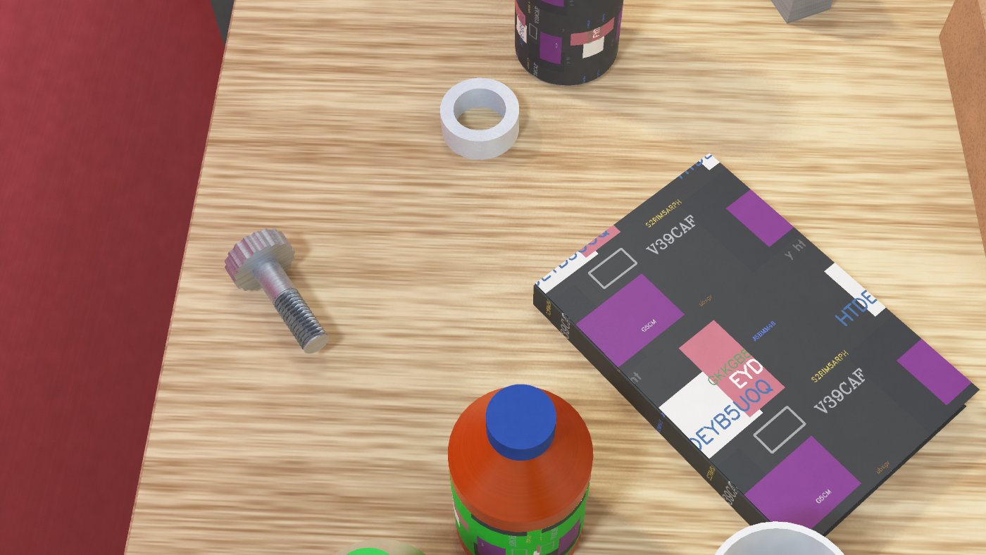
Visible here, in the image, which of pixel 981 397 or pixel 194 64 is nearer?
pixel 981 397

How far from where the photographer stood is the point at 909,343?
0.659 meters

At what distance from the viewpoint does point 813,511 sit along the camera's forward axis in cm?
61.4

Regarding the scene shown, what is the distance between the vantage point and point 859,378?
0.649 metres

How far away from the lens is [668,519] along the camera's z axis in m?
0.636

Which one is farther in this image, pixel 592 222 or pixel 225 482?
pixel 592 222

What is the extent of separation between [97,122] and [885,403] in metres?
0.736

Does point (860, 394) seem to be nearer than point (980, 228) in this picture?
Yes

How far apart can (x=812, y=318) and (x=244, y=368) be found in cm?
31.3

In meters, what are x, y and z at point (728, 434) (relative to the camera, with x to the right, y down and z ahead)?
(0.122, 0.081, 0.635)

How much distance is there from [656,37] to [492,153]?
0.465ft

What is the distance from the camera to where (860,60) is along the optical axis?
0.785 m

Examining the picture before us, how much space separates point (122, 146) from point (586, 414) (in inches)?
25.88

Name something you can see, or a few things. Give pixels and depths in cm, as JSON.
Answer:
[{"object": "bolt", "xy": [269, 273], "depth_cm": 68.1}]

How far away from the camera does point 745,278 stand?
0.680 meters

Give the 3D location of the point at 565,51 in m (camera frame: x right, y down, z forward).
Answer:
(0.044, -0.137, 0.743)

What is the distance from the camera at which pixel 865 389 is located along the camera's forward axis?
2.120 ft

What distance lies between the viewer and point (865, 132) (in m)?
0.757
